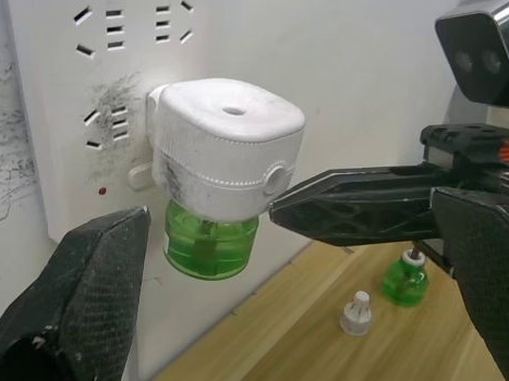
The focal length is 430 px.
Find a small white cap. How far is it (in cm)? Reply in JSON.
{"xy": [355, 311], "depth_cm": 40.9}
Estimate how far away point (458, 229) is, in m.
0.095
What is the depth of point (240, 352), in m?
0.391
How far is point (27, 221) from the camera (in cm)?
20.0
